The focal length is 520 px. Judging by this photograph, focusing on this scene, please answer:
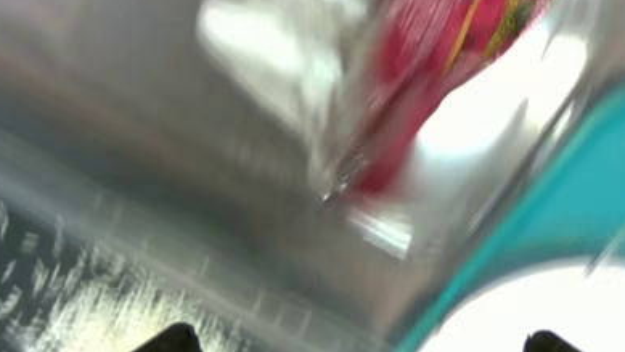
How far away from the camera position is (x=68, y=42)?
0.241 m

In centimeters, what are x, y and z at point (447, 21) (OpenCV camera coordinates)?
(5.0, -5.7, 18.6)

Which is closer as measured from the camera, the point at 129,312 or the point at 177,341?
the point at 177,341

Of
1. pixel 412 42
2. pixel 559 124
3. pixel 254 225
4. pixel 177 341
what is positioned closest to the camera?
pixel 177 341

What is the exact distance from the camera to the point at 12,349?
11.28 inches

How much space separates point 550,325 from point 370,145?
0.133 meters

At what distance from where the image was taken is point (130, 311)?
27.4 cm

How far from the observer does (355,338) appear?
0.265 metres

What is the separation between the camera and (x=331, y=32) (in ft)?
0.640

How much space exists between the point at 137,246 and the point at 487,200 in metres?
0.170

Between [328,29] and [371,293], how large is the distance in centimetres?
13.2

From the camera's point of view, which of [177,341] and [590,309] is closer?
[177,341]

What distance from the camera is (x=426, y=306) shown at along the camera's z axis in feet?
0.837

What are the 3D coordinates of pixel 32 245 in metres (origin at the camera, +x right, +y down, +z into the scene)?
(-0.136, 0.034, 0.270)

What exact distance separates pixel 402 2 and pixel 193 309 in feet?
0.589

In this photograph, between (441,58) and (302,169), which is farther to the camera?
(302,169)

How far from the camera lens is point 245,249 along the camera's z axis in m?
0.259

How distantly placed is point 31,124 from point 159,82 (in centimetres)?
6.5

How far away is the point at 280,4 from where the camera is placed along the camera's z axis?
7.62 inches

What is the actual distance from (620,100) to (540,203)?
5.9 cm

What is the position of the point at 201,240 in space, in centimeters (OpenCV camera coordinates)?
(-5.3, 3.1, 26.1)

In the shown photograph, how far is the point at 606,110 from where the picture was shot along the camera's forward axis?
0.224 meters

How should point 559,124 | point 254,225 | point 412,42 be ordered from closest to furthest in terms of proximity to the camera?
point 412,42 < point 559,124 < point 254,225
